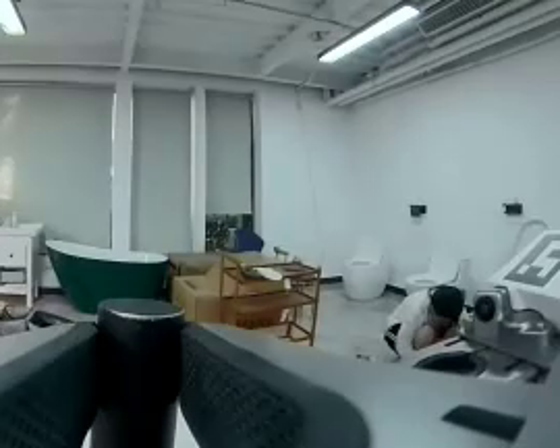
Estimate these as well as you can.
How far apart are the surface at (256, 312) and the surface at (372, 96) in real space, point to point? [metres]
3.48 m.
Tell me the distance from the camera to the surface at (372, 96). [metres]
4.45 m.
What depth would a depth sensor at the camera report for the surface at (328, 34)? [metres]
3.10 m.
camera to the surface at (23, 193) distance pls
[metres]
2.73 m.
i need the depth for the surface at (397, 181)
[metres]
4.30 m.
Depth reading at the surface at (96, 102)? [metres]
3.11 m.
